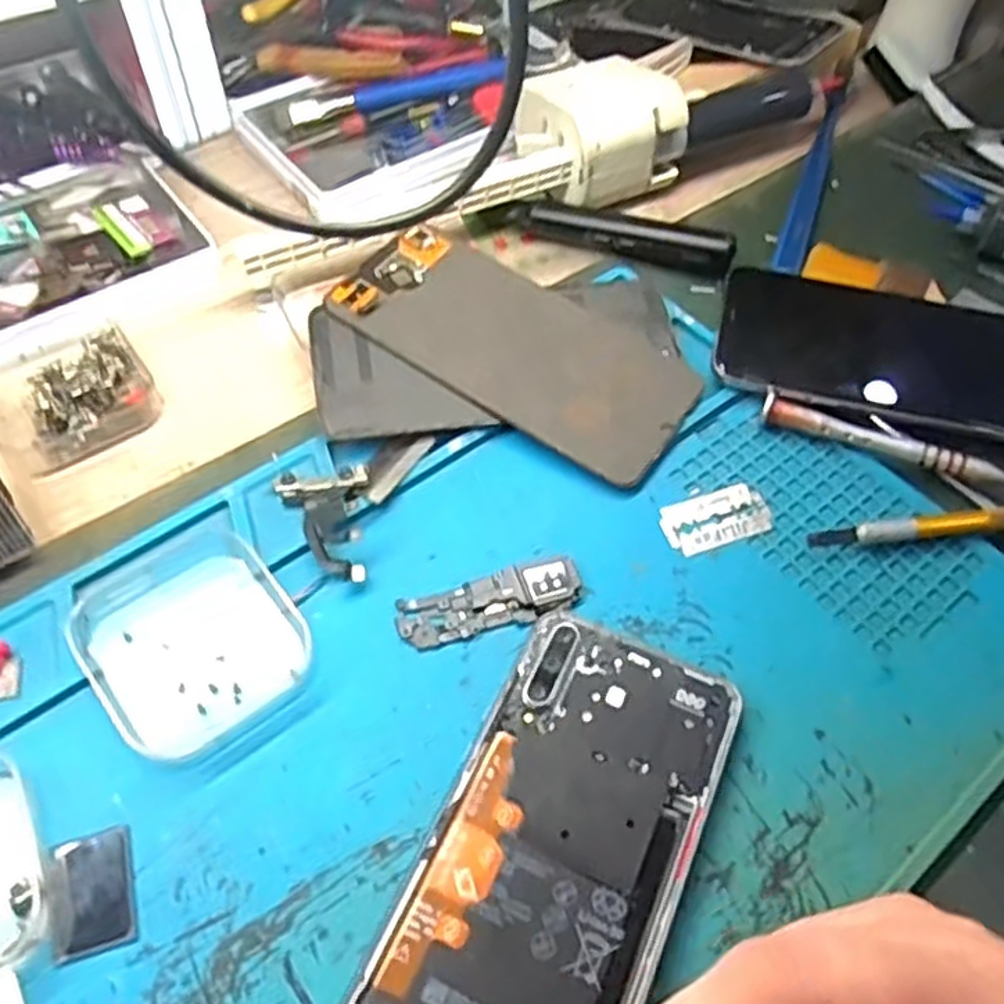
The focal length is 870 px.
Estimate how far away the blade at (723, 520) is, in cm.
32.8
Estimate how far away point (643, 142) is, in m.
0.408
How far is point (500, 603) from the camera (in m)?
0.301
